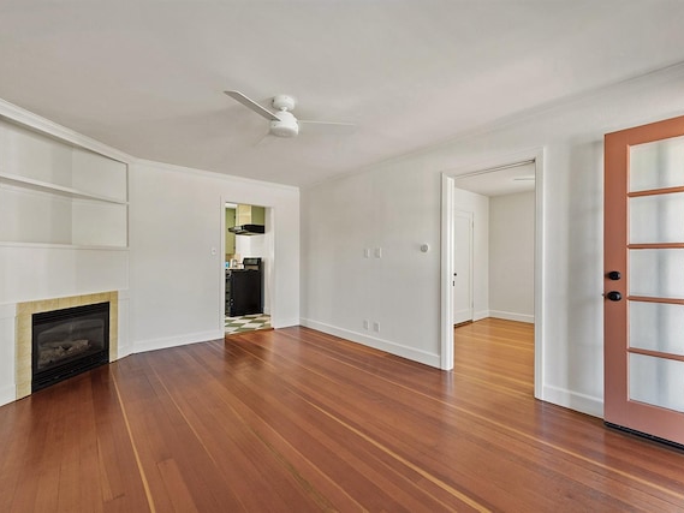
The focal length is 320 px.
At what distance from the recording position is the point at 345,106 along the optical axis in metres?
2.62

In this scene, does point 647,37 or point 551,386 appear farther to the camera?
point 551,386

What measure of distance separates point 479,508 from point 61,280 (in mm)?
4091

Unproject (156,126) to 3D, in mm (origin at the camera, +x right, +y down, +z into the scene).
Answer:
(-1777, -1247, 3057)

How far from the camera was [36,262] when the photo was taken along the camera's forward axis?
305 centimetres

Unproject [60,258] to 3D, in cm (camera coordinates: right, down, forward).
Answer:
(-290, 2, 328)

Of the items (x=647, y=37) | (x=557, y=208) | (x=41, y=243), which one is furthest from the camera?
(x=41, y=243)

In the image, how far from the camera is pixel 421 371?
3.49 metres

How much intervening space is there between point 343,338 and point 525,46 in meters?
4.02

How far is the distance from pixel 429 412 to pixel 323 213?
3514mm

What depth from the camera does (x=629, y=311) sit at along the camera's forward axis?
230 centimetres

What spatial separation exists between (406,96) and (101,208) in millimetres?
3784

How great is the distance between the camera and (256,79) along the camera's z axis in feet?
7.29

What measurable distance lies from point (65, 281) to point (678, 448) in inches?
209

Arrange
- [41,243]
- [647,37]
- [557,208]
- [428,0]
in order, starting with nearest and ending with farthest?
[428,0]
[647,37]
[557,208]
[41,243]

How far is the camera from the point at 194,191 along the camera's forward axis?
15.1 feet

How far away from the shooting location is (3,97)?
256 cm

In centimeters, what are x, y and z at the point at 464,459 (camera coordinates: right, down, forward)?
(76, 125, 197)

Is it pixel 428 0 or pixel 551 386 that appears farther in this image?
pixel 551 386

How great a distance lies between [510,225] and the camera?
626 centimetres

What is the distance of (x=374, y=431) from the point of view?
7.47 feet

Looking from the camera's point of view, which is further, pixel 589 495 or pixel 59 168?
pixel 59 168

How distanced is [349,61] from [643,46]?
5.81ft
